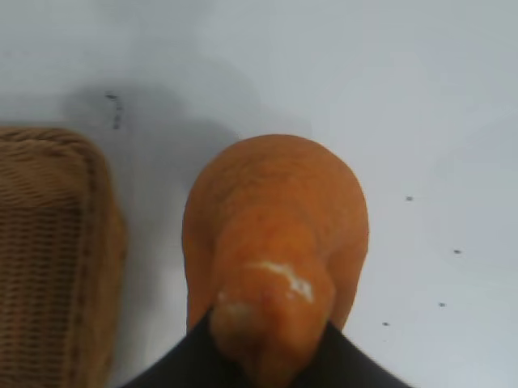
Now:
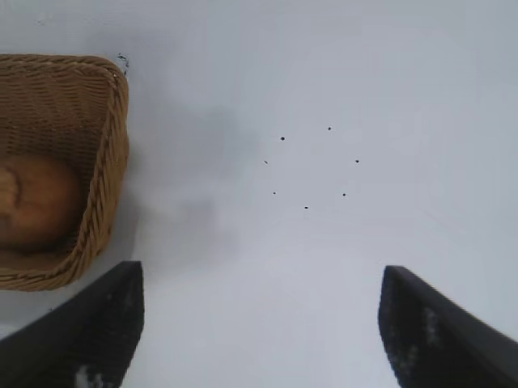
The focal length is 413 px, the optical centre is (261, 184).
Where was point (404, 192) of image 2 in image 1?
[484, 289]
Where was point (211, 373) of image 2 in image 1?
out of view
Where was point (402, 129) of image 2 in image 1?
[476, 195]
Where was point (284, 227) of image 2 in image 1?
hidden
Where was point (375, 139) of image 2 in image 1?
[439, 210]
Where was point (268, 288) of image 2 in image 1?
out of view
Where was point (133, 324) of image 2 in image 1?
on the gripper
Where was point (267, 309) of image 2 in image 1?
out of view
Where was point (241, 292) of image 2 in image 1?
out of view
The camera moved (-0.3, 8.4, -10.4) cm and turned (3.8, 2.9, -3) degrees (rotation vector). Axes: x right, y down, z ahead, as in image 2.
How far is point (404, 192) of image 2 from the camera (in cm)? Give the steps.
Match in image 1: (484, 289)
Lens distortion: small
With the camera's turn undone = (484, 289) rotated by (-3.8, -2.9, 3) degrees = (455, 327)
Parallax in y = 327 - 192 = 135 px
Pixels from centre = 327 - 184 = 143 px
Depth = (focal length · move down - pixels from centre · move ahead) / parallax = (413 · 8.4 - 143 · (-10.4)) / 135 = (3469.2 - (-1487.2)) / 135 = 4956.4 / 135 = 36.7 cm
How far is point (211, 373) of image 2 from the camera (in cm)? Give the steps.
Match in image 1: out of view, so can't triangulate
Depth by eye ≈ 33.4 cm
